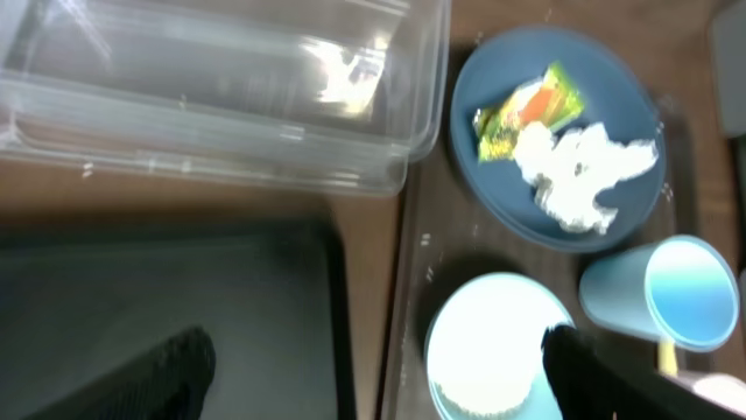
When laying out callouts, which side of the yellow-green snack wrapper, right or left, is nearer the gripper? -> Left
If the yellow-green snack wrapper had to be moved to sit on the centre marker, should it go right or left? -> Left
